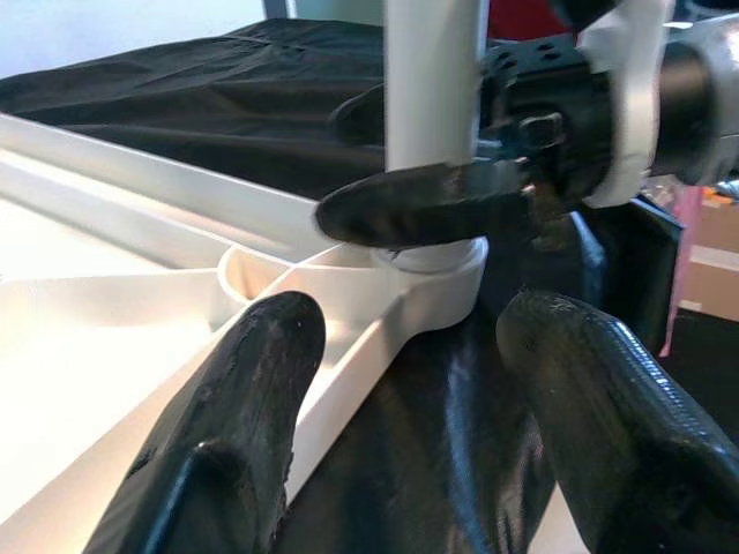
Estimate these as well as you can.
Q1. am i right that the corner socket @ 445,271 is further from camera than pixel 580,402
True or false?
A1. True

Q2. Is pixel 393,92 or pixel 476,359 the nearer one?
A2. pixel 393,92

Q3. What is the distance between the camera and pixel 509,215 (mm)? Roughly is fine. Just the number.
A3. 158

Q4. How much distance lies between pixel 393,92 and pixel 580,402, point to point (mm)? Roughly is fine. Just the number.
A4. 135

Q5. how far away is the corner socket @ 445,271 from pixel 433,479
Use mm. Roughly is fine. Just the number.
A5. 84

